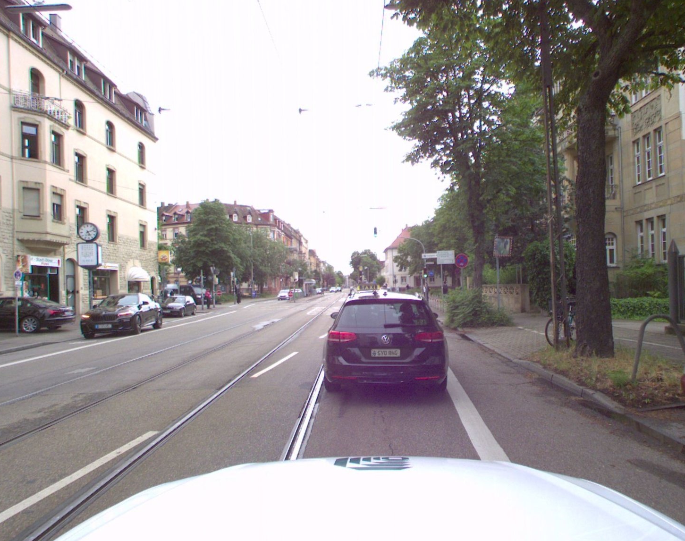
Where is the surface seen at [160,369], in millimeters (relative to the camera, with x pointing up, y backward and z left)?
(-1961, -9331, 3604)

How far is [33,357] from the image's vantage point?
41.5 feet

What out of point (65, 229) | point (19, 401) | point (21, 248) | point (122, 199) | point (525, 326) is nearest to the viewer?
point (19, 401)

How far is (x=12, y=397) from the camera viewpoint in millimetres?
7275

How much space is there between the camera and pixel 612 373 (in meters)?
6.37

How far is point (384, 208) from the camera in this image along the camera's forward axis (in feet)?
137

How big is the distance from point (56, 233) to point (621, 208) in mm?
30858

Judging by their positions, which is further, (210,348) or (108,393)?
(210,348)

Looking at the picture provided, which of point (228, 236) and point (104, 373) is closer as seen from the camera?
point (104, 373)

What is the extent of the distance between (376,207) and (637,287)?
2477 cm

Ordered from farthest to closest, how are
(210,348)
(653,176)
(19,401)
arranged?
(653,176), (210,348), (19,401)

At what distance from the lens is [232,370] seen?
8.70 meters

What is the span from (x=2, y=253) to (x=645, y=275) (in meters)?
30.9

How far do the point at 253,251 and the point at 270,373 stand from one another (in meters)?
64.1

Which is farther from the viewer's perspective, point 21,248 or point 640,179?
point 21,248

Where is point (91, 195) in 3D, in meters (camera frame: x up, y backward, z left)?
(5.05, -32.42, 16.98)

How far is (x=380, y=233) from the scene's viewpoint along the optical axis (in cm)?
3835

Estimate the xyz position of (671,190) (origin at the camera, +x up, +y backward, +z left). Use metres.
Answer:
(3.50, -19.78, -14.75)

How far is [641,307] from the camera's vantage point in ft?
56.3

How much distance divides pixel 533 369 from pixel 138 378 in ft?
23.5

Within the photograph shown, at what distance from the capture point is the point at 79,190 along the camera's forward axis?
3097 centimetres

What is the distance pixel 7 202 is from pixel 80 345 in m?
14.1

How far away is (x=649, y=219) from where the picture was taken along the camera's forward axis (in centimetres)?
2146
